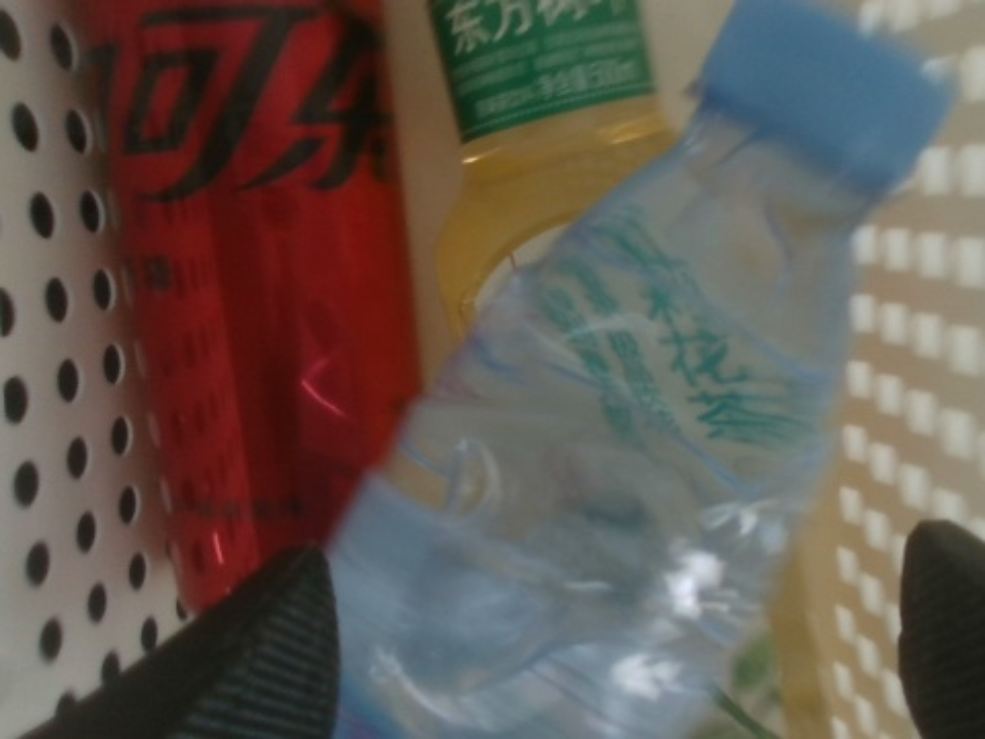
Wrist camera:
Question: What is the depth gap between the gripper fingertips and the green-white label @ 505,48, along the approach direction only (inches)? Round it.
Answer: about 4 in

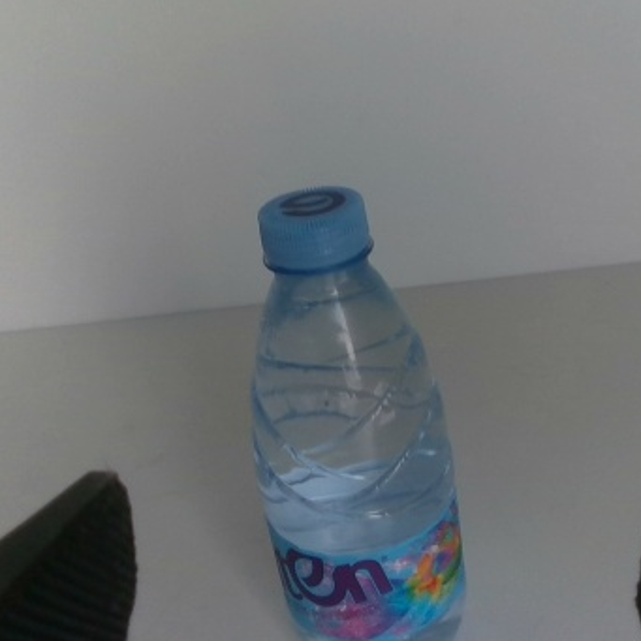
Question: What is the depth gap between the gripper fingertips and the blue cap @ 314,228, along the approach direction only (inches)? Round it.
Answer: about 5 in

